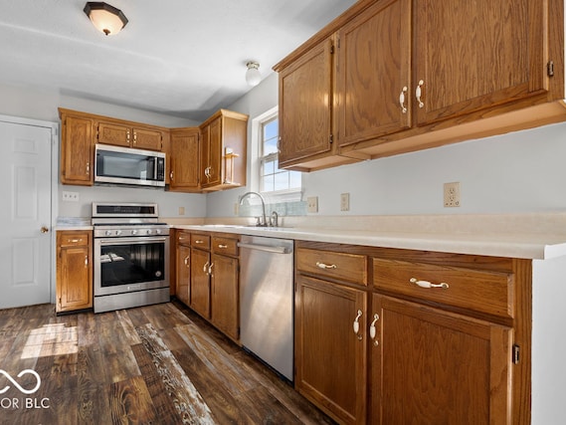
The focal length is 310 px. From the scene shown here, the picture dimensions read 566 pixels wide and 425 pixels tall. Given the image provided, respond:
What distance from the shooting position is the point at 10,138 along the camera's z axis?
10.6 feet

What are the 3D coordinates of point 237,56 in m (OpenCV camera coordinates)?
(-0.41, -1.38, 2.69)

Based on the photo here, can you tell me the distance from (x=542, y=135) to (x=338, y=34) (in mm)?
1164

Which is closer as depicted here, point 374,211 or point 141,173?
point 374,211

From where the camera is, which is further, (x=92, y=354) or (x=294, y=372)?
(x=92, y=354)

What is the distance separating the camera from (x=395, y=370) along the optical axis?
44.5 inches

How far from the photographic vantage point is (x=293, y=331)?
167cm

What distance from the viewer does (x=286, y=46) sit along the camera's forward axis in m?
2.55

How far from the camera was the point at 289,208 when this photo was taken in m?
2.71

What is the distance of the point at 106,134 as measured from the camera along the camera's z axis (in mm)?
3464

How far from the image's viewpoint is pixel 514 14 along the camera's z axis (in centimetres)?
109

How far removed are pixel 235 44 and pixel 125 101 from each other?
1.95 metres

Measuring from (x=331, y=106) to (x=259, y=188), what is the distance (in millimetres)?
1590

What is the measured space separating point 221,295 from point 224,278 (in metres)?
0.15

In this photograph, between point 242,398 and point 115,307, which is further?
point 115,307

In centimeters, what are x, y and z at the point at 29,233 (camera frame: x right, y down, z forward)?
(-281, 23, 332)

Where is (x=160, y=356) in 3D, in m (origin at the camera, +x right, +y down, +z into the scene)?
(-0.84, 0.98, 2.07)

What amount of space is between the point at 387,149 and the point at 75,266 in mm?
3083

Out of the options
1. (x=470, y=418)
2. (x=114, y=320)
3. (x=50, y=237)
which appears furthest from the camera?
(x=50, y=237)

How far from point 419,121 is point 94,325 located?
2991 millimetres

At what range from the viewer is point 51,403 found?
1553 millimetres

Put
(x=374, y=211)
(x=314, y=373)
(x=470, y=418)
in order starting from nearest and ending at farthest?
1. (x=470, y=418)
2. (x=314, y=373)
3. (x=374, y=211)

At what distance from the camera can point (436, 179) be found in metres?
1.61
